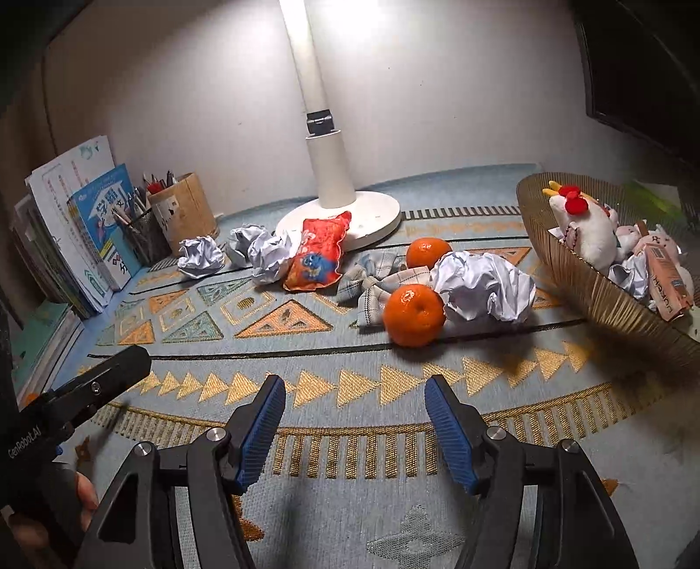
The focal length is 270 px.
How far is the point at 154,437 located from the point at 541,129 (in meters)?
0.61

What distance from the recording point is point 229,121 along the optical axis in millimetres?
315

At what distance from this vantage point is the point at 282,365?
0.19m

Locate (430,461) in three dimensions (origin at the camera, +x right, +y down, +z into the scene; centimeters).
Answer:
(4.0, 7.9, 12.1)

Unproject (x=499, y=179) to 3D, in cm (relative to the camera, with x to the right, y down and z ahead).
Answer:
(22.7, -20.2, 34.0)

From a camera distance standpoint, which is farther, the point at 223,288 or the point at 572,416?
the point at 223,288

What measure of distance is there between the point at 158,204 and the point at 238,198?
0.14 m

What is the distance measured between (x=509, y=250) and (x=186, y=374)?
1.075 ft

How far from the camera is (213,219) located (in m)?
0.39

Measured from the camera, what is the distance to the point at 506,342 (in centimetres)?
16.5

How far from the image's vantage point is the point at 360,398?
0.517 feet

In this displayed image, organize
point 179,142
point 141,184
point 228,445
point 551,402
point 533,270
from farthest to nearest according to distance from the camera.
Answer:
point 141,184
point 179,142
point 533,270
point 551,402
point 228,445

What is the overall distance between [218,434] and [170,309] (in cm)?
27.2

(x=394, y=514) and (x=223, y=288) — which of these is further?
(x=223, y=288)

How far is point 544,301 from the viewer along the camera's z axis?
0.18 meters

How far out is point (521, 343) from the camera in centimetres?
16.1

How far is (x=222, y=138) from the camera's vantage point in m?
0.33
